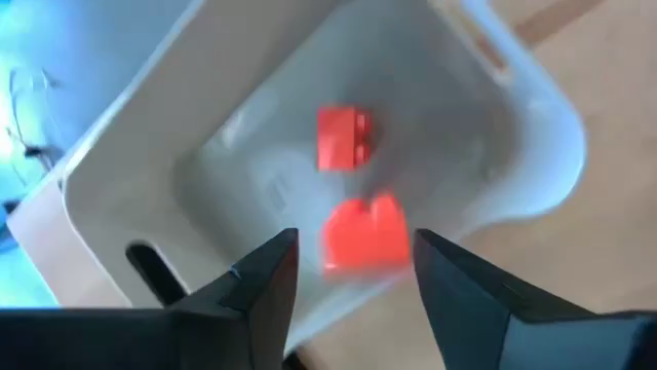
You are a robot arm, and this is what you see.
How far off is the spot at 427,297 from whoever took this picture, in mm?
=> I'd say 94mm.
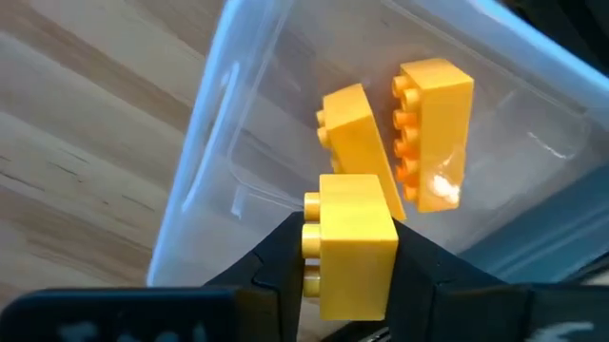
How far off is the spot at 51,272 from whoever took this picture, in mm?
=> I'd say 240mm.
